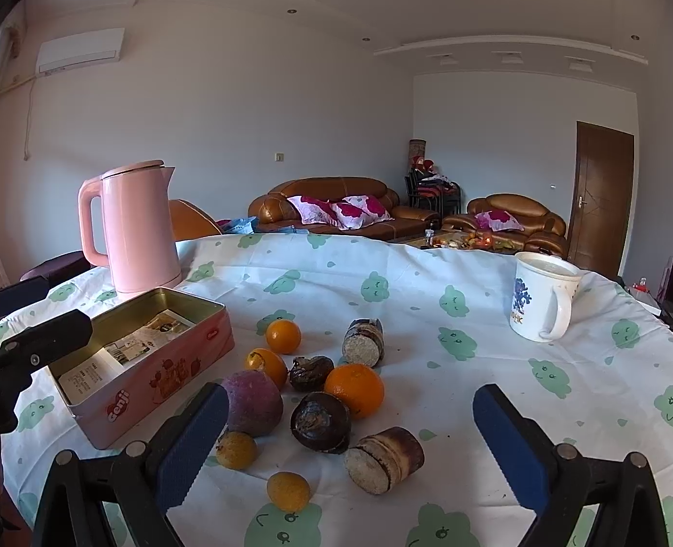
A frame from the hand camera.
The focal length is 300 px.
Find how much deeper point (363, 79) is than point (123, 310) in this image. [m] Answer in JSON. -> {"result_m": 3.091}
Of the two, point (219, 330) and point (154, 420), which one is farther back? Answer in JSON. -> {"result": "point (219, 330)"}
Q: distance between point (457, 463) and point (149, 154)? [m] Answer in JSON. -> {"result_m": 2.738}
